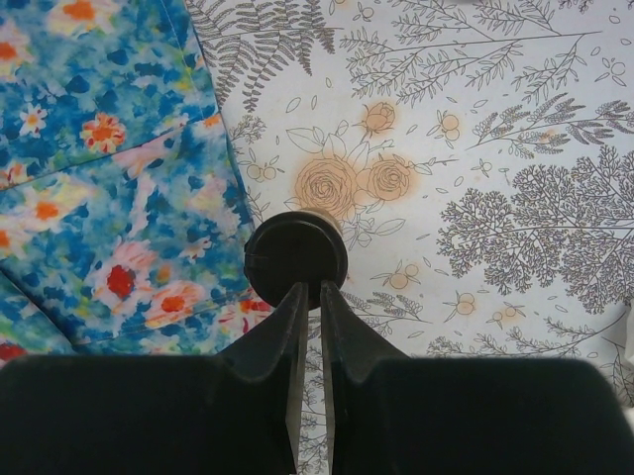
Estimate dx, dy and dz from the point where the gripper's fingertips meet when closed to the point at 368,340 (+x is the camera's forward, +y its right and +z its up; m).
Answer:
(-0.060, 0.013, -0.004)

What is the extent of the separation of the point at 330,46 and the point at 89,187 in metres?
0.180

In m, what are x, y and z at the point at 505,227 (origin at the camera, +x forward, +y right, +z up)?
(0.250, 0.122, 0.010)

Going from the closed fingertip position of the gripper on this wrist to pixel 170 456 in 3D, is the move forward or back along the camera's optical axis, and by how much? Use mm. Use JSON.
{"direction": "back", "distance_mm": 114}

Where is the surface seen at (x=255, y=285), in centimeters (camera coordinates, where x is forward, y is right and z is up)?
(15.5, -2.5, -1.7)

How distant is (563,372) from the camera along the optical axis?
3.3cm

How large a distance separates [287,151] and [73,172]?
14.0 centimetres

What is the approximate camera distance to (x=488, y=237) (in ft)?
0.825

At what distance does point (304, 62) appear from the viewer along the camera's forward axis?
9.65 inches

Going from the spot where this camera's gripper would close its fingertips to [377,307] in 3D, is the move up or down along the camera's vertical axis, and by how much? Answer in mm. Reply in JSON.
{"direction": "down", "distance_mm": 25}

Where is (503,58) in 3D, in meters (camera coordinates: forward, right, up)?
(0.239, 0.116, 0.114)

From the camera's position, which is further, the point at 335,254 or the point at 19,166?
the point at 19,166

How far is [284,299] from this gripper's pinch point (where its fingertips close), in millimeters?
30

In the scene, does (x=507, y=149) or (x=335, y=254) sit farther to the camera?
(x=507, y=149)

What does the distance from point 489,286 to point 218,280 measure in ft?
0.587

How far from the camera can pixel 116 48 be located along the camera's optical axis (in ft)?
0.801

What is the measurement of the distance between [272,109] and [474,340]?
0.202m

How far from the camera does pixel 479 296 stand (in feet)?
0.840

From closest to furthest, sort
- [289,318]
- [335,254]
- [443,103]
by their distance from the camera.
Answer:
[289,318], [335,254], [443,103]

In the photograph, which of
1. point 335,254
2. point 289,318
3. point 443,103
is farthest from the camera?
point 443,103

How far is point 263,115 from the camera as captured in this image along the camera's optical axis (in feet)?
0.820

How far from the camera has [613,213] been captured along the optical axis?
0.246 metres

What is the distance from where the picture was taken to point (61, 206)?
0.826ft

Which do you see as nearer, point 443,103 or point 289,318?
point 289,318

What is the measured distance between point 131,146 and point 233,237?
8.8cm

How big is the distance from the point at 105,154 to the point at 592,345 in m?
0.344

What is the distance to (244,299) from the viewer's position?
25.4cm
